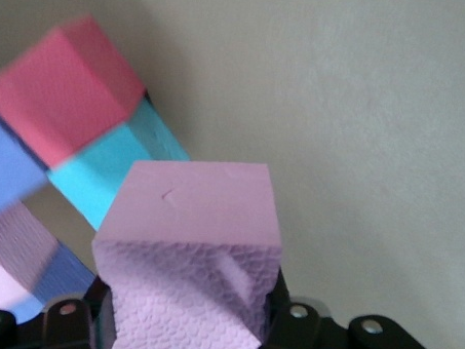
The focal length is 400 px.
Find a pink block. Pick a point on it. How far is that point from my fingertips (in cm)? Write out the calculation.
Where the fingertips would meet: at (193, 288), depth ~ 16.4 cm
Pink block: at (70, 87), depth ~ 21.5 cm
Ahead = object depth - fingertip depth = 21.5 - 16.4 = 5.1 cm
Right of the fingertips ~ -7.0 cm
Down from the fingertips ~ -8.9 cm
Distance = sqrt(ahead**2 + right**2 + down**2) = sqrt(5.1**2 + (-7.0)**2 + (-8.9)**2) = 12.4 cm
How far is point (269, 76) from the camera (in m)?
0.272
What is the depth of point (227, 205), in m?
0.141
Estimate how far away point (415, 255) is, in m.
0.330
